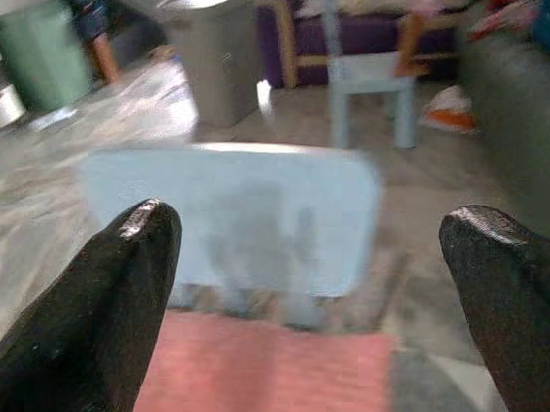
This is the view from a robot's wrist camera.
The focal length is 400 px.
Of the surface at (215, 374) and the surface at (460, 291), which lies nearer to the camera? The surface at (460, 291)
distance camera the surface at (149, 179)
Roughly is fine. 48 cm
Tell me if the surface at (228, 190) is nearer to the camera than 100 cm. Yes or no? Yes
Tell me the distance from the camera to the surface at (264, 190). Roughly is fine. 45 cm
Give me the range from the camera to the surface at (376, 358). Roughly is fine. 48 cm
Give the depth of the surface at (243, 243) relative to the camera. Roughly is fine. 49 cm
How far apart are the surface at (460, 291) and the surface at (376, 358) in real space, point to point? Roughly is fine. 42 cm
